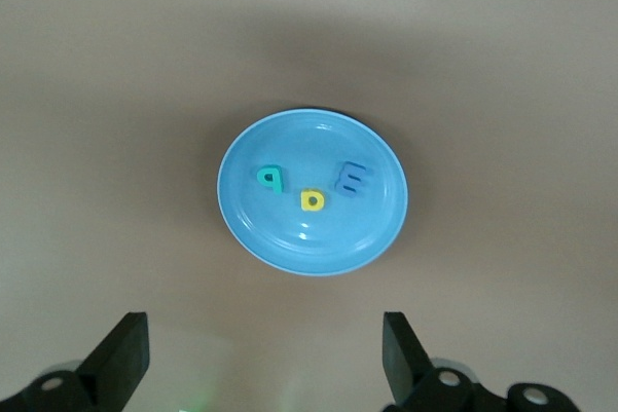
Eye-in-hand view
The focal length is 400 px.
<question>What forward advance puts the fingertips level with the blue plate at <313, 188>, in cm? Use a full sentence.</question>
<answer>Counting only the direction the gripper points, the blue plate at <313, 188> is ahead of the jaw tips by 26.9 cm.</answer>
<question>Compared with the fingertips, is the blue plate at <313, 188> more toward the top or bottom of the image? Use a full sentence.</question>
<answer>The blue plate at <313, 188> is closer to the top edge than the fingertips.</answer>
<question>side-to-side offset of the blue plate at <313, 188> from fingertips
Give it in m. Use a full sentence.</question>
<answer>The left/right displacement of the blue plate at <313, 188> relative to the tool tip is 0.032 m right.</answer>
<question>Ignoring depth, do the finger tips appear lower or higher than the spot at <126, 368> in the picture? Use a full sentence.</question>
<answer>The finger tips are higher in the picture.</answer>
